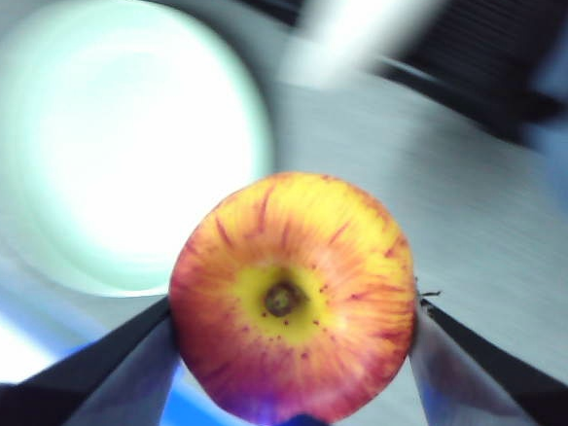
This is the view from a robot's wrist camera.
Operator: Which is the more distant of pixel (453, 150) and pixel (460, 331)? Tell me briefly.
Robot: Pixel (453, 150) is deeper.
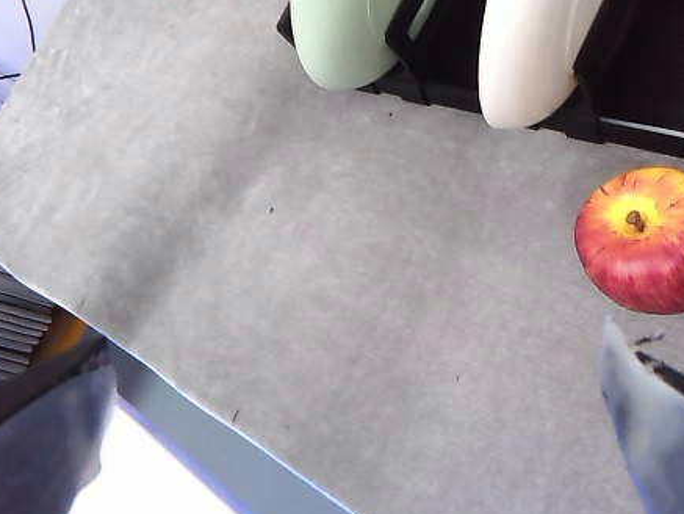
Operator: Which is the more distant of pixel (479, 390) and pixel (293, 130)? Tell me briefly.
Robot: Pixel (293, 130) is deeper.
